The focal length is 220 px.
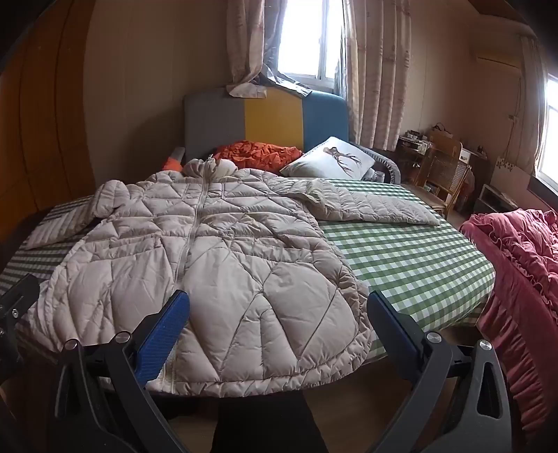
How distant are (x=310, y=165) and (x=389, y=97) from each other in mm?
1091

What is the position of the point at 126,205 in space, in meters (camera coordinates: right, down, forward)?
(-0.348, -0.057, 0.388)

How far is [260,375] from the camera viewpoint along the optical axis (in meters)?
0.163

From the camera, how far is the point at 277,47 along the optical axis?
1050 millimetres

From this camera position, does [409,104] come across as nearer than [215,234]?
No

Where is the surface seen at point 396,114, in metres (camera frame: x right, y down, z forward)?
(0.947, -0.944, 1.375)

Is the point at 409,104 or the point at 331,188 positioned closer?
the point at 331,188

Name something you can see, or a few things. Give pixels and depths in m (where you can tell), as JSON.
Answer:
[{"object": "pink ruffled blanket", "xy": [523, 265]}, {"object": "white pillow", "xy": [331, 159], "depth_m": 0.966}, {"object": "coloured headboard", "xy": [265, 118], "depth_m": 1.142}]

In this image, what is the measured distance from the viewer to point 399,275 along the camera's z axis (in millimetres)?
329

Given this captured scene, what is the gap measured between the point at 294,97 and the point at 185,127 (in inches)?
26.74

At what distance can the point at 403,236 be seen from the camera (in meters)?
0.431

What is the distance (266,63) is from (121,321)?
59.32 inches

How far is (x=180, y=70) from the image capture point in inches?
39.88

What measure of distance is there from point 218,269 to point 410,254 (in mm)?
364

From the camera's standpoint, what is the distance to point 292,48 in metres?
1.156

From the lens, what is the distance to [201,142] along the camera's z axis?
1.083 m

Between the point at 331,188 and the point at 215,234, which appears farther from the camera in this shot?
the point at 331,188

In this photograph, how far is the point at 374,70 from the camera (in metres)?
1.136
